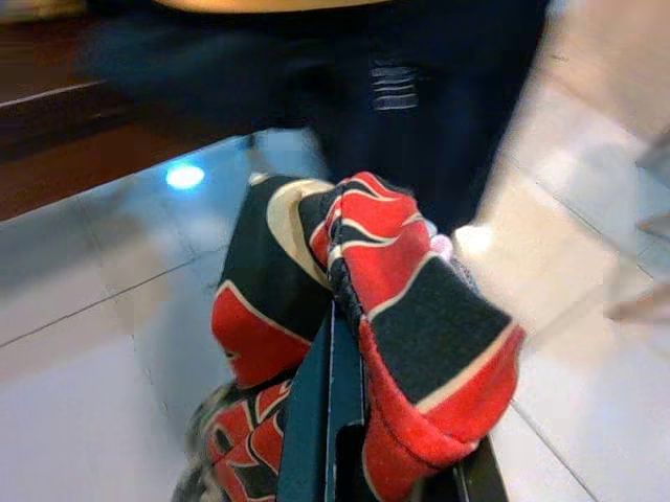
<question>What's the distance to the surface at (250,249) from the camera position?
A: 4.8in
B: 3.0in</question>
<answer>A</answer>
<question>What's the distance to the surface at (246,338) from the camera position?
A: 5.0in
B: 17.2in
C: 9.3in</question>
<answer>A</answer>
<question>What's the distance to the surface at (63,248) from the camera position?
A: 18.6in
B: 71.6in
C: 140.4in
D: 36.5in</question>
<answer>D</answer>
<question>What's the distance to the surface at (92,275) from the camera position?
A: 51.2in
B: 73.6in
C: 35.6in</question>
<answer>C</answer>
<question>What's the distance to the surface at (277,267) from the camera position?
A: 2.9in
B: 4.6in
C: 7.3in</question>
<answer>B</answer>
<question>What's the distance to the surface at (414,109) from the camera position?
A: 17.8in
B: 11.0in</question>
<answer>B</answer>
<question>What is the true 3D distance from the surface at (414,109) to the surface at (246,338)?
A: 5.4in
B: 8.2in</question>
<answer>B</answer>
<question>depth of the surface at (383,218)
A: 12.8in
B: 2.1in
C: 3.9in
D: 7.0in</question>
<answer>C</answer>
